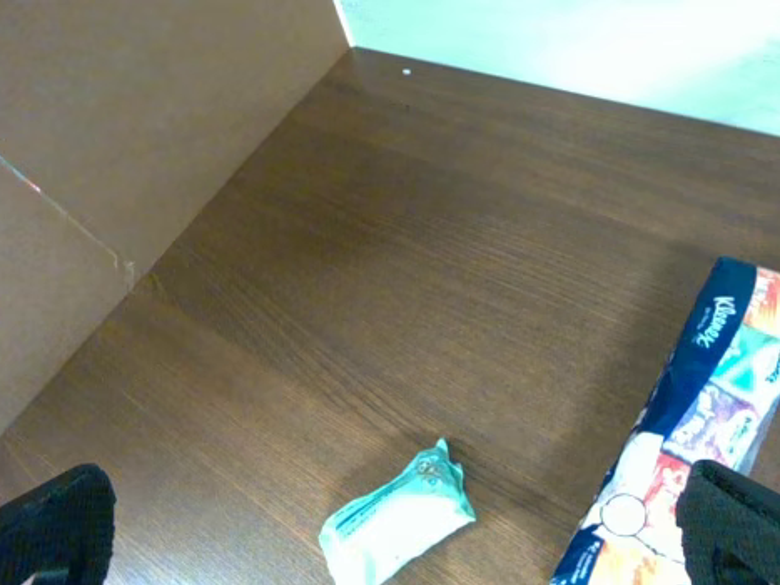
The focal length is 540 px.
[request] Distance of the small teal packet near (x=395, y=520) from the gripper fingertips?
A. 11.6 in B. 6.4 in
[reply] A
